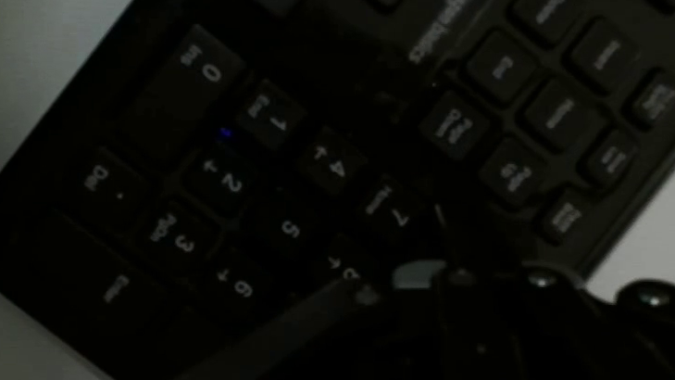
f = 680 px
the point at column 390, row 4 distance from viewpoint = 0.17 meters
depth to the point at column 317, row 154 = 0.17 meters
the point at column 400, row 192 depth (from camera) = 0.17 meters
real distance the point at column 367, row 205 to the point at column 148, row 140 = 0.06 meters
line length the point at column 118, row 9 to the point at column 317, row 154 = 0.06 meters
